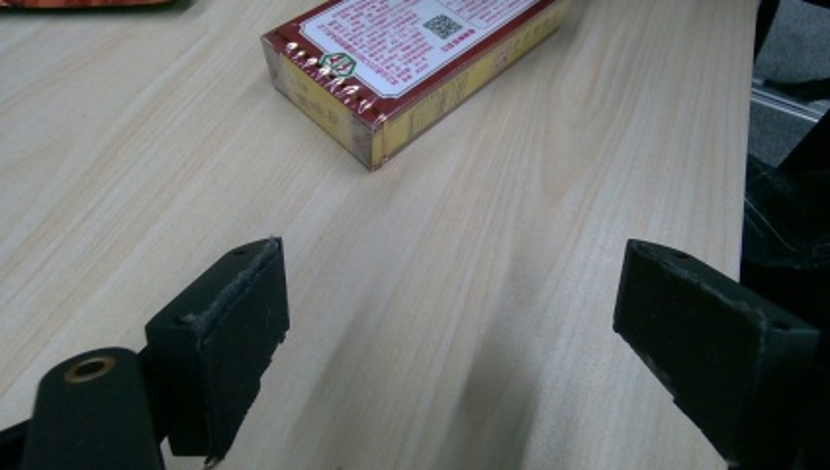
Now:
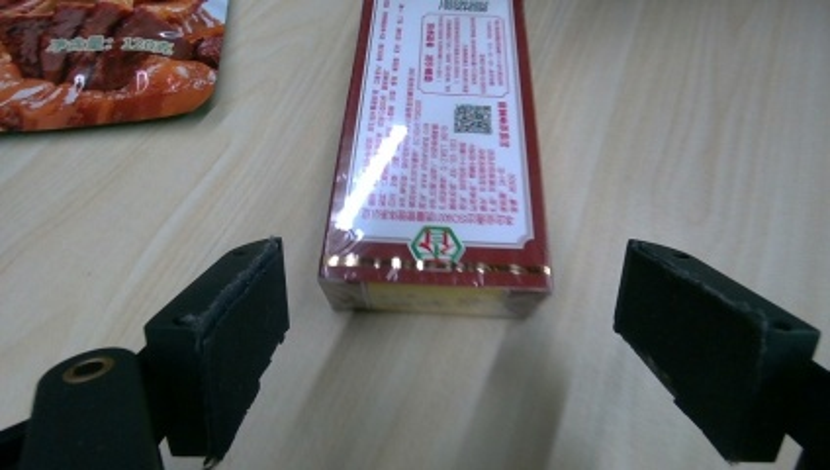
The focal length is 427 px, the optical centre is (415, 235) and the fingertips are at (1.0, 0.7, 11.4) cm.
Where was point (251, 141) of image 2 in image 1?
[226, 30]
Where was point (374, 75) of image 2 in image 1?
out of view
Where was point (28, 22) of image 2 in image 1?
out of view
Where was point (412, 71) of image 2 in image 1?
out of view
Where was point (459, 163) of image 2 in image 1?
[403, 40]
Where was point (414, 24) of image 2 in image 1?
out of view
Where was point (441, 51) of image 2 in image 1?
out of view
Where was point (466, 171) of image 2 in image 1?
[403, 46]
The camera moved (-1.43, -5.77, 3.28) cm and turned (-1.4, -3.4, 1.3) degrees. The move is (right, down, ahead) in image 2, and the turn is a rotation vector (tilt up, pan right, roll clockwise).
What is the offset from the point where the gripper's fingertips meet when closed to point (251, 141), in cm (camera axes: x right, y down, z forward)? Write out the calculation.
In image 1: (226, 30)
Lens distortion: small
Corrected for the turn = (226, 30) rotated by (1.4, 3.4, -1.3) degrees = (249, 26)
Disparity in y = 26 − 141 = -115 px
Pixels from centre = 26 − 235 = -209 px
Depth = (focal length × move down − pixels from centre × move ahead) / disparity = (427 × (-5.77) − (-209) × 3.28) / (-115) = (-2463.79 − (-685.52)) / (-115) = -1778.27 / (-115) = 15.5 cm
Right of the camera = (x − centre x) × depth / focal length = (251 − 415) × 15.5 / 427 = -6.0 cm
Down from the camera = (y − centre y) × depth / focal length = (141 − 235) × 15.5 / 427 = -3.4 cm
From the fingertips = (right, down, depth) − fingertips = (-6.0, -3.4, 15.5) − (1.0, 0.7, 11.4) = (-7.0, -4.1, 4.1) cm
Between the fingers? no
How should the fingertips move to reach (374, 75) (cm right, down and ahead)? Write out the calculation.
In image 1: out of view, so can't triangulate
Depth ≈ 13.5 cm
Right of the camera = (x − centre x) × depth / focal length = (374 − 415) × 13.5 / 427 = -1.3 cm
Down from the camera = (y − centre y) × depth / focal length = (75 − 235) × 13.5 / 427 = -5.1 cm
From the fingertips = (right, down, depth) − fingertips = (-1.3, -5.1, 13.5) − (1.0, 0.7, 11.4) = (-2.3, -5.8, 2.1) cm
Between the fingers? no
